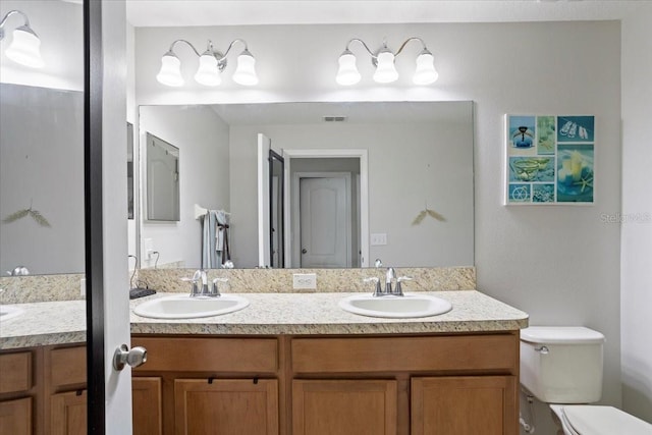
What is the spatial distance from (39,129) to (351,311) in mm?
1225

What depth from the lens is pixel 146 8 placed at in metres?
1.84

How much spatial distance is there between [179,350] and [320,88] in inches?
59.5

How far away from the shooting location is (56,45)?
661mm

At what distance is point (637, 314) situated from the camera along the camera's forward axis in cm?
185

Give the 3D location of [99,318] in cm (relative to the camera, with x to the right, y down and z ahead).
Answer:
(-48, 21, 75)

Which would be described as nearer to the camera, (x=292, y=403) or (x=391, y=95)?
(x=292, y=403)

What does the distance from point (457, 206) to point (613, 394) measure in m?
1.35

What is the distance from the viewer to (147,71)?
6.59ft

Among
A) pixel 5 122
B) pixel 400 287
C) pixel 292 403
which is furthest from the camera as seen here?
pixel 400 287

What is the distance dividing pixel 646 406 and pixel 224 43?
2.98 meters

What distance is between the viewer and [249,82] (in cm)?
193

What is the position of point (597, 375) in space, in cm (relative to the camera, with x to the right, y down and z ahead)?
(133, 77, 171)

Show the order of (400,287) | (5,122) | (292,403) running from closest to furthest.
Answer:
(5,122)
(292,403)
(400,287)

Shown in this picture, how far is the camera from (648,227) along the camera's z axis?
179 centimetres

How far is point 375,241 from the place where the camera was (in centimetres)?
199

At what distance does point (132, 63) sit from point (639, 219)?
9.45ft

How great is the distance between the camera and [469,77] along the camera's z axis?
1.97 meters

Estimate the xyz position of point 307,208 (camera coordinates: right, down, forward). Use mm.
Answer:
(-107, -52, 1999)

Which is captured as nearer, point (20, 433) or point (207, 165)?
point (20, 433)

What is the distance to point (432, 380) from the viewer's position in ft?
4.53

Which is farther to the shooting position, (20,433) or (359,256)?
(359,256)

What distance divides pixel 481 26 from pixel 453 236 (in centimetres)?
119
